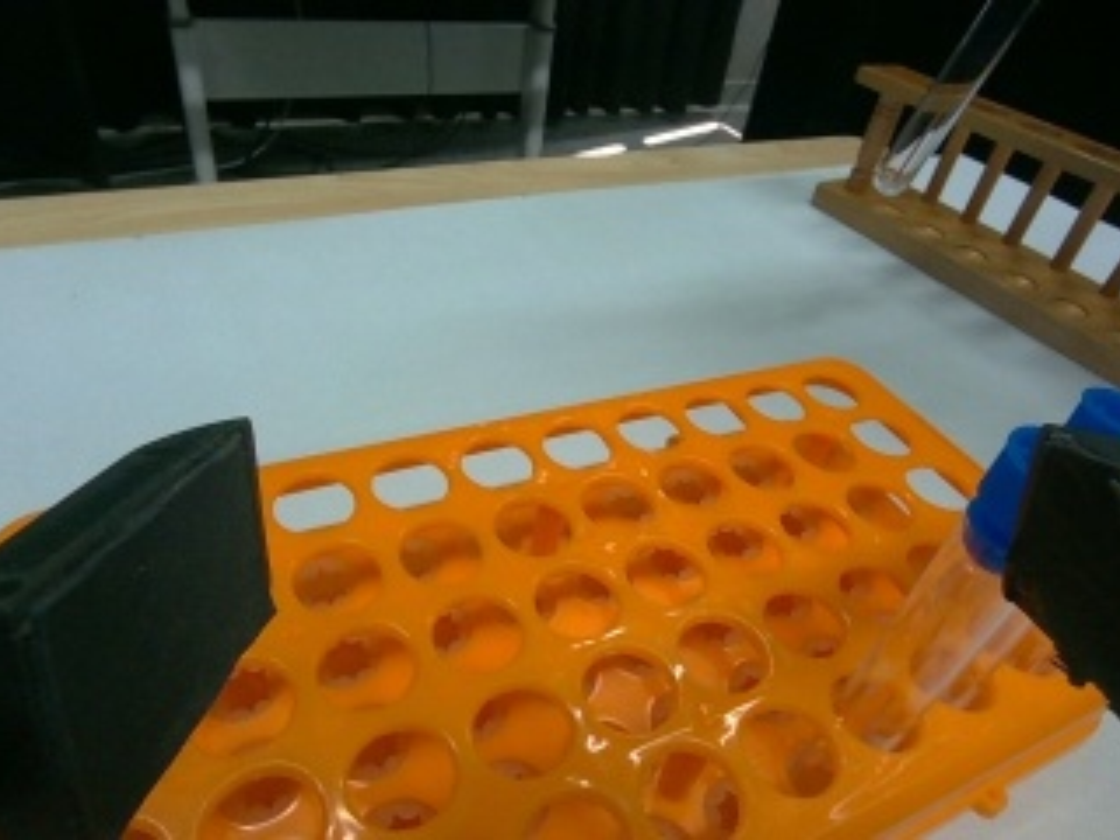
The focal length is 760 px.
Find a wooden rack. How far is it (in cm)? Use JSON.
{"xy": [1072, 309], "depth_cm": 39.1}
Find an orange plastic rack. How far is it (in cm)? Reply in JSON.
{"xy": [593, 586], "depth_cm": 16.9}
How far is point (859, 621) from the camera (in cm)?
16.9
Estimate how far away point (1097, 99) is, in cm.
104.5
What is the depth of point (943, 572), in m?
0.13
